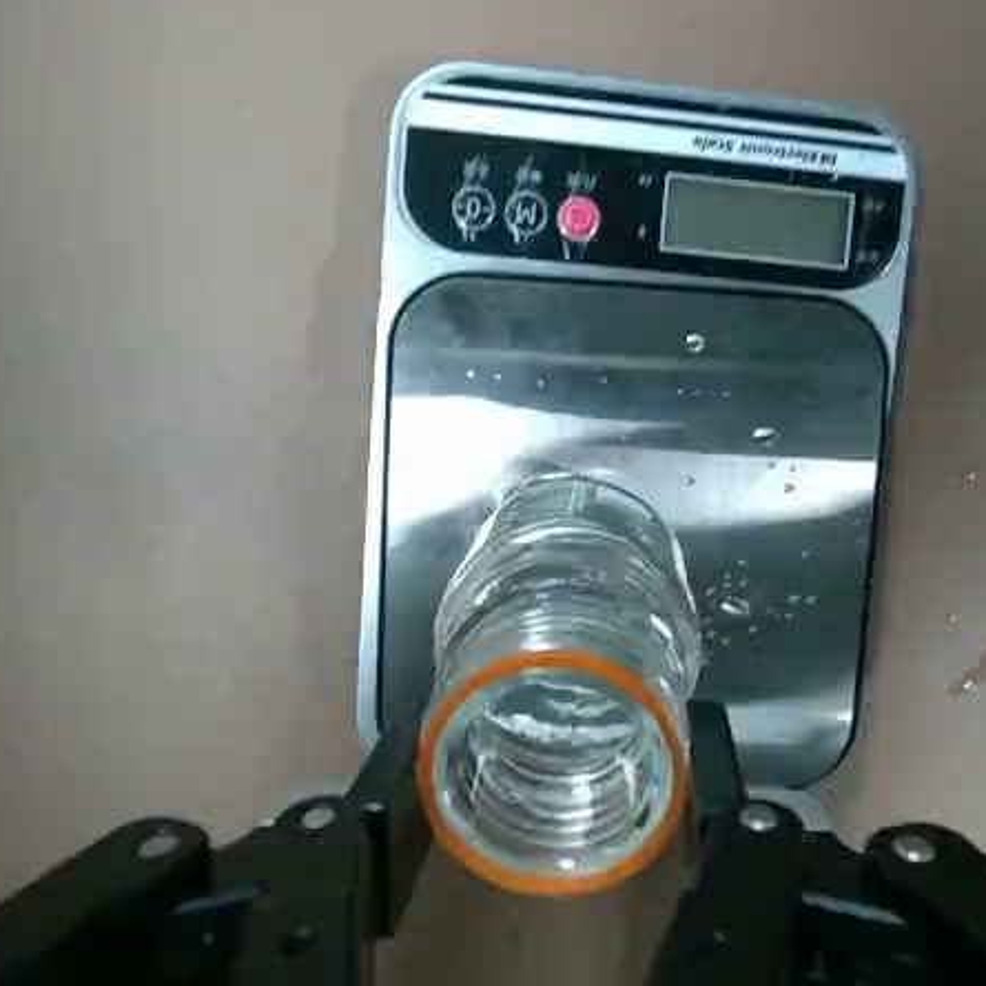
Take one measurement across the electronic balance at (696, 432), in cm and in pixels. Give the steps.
True span ≈ 14.7 cm
Edge pixels: (376, 396), (882, 454)
Apparent span = √((882 - 376)² + (454 - 396)²) = 509 px
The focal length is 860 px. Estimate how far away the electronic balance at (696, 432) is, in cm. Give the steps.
Distance from the camera = focal length · true span / apparent span = 860 · 14.7 / 509 = 24.8 cm
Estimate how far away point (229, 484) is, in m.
0.257
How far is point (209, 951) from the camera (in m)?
0.085
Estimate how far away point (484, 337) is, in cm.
24.2
